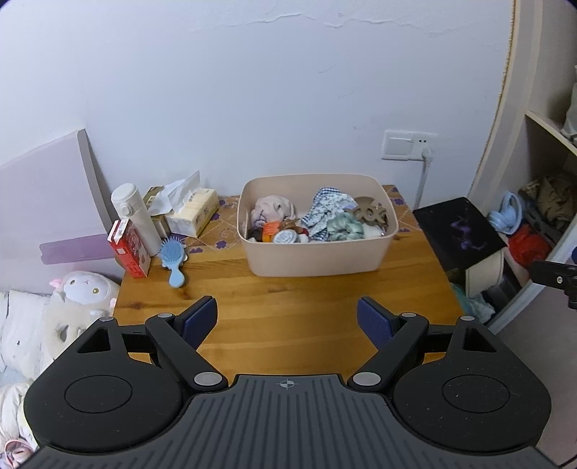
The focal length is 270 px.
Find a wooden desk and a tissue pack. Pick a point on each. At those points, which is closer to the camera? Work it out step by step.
Wooden desk: at (289, 318), depth ~ 49.3 cm
Tissue pack: at (193, 213), depth ~ 59.1 cm
Comparison: 49.3 < 59.1
Closer: wooden desk
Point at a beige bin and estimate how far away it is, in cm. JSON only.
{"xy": [317, 258], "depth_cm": 49.0}
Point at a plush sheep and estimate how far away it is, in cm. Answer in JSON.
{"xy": [83, 299], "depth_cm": 53.5}
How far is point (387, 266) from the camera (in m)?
0.562
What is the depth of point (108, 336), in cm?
7.4
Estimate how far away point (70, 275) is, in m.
0.579
